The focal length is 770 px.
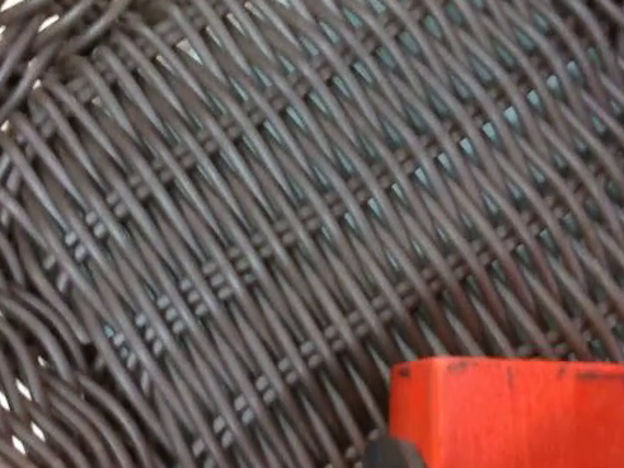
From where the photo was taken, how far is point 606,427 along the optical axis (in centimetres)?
9.9

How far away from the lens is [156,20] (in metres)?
0.160

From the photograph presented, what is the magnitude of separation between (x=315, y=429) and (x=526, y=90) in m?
0.080

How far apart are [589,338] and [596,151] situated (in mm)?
37

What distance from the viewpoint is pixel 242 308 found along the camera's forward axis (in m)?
0.149

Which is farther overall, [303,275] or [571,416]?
[303,275]

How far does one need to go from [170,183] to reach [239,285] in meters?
0.025

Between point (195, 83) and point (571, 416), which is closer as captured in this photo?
point (571, 416)

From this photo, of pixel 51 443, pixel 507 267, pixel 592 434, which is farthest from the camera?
pixel 507 267

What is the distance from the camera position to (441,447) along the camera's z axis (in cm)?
9.8

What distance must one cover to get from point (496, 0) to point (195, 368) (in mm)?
96

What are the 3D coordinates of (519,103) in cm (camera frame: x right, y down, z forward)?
(4.1, -2.6, 15.8)

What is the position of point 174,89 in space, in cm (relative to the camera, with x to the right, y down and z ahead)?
(-2.8, -2.9, 15.9)

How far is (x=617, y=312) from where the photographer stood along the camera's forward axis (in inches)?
5.96

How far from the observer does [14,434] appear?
12.5 centimetres

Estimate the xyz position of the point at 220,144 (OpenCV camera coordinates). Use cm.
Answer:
(-1.8, -1.8, 15.5)

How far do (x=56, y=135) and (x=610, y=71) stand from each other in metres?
0.112

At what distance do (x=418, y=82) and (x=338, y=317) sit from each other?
0.166ft

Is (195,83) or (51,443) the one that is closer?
(51,443)

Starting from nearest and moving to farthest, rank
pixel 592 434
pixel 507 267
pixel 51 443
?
pixel 592 434 < pixel 51 443 < pixel 507 267

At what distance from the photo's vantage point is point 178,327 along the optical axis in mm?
149

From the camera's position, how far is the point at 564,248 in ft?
0.503

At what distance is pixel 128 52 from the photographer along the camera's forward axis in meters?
0.158
